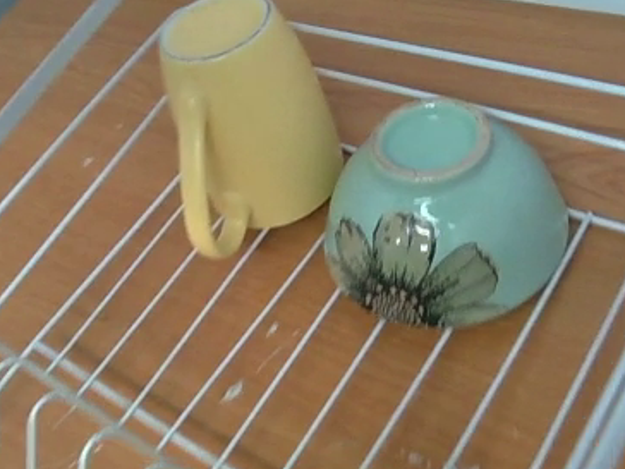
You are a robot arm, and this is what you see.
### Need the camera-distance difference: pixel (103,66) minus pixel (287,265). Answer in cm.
The additional distance from the camera to pixel (103,66), beyond pixel (287,265), is 15.7 centimetres.

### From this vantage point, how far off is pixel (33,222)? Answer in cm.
The range from the camera to pixel (33,222) is 45.2 centimetres.

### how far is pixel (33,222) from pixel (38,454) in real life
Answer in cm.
Measured in 3D, the distance from pixel (38,454) to pixel (33,222) is 16.8 centimetres.

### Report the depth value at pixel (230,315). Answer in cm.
The camera sees pixel (230,315) at a depth of 36.2 centimetres.

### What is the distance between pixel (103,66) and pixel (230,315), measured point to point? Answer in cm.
The estimated distance from pixel (230,315) to pixel (103,66) is 26.8 centimetres.

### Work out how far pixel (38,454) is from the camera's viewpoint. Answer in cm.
Seen from the camera, pixel (38,454) lies at a depth of 34.8 centimetres.

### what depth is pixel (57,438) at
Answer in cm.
Measured from the camera, pixel (57,438) is 35.0 centimetres away.

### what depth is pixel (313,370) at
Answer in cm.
Pixel (313,370) sits 33.0 centimetres from the camera.

